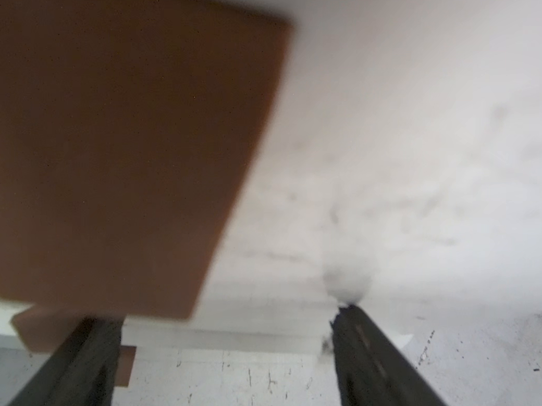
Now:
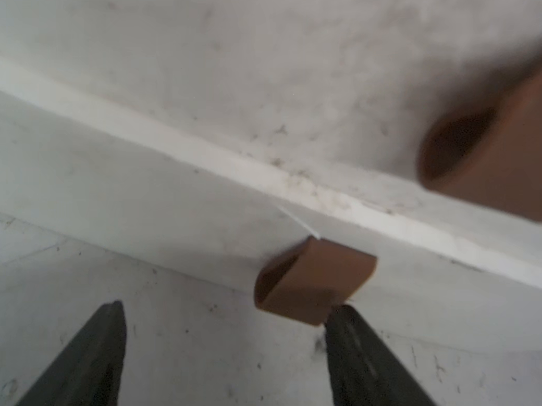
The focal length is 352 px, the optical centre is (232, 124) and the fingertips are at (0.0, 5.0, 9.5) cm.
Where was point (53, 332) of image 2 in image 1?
out of view
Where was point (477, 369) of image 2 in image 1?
[306, 375]
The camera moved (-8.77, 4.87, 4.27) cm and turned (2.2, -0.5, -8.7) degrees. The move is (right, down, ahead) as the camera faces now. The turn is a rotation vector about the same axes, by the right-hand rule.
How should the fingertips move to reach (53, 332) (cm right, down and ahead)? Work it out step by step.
In image 1: out of view, so can't triangulate
Estimated depth ≈ 11.3 cm
Right of the camera ≈ -5.7 cm
Down from the camera ≈ 6.3 cm
Offset = (right, down, depth) − fingertips = (-5.7, 6.3, 11.3) − (0.0, 5.0, 9.5) = (-5.7, 1.3, 1.8) cm
Between the fingers? no
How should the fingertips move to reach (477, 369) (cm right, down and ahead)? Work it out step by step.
In image 1: (306, 375)
Lens distortion: small
Corrected for the turn = (306, 375) rotated by (-2.2, 0.5, 8.7) degrees = (270, 405)
Parallax in x = 270 − 477 = -207 px
Pixels from centre = 270 − 232 = 38 px
Depth = (focal length × move right − pixels from centre × move ahead) / parallax = (352 × (-8.77) − 38 × 4.27) / (-207) = (-3087.04 − 162.26) / (-207) = -3249.3 / (-207) = 15.7 cm
Right of the camera ≈ 11.0 cm
Down from the camera ≈ 10.3 cm
Offset = (right, down, depth) − fingertips = (11.0, 10.3, 15.7) − (0.0, 5.0, 9.5) = (11.0, 5.3, 6.2) cm
Between the fingers? no
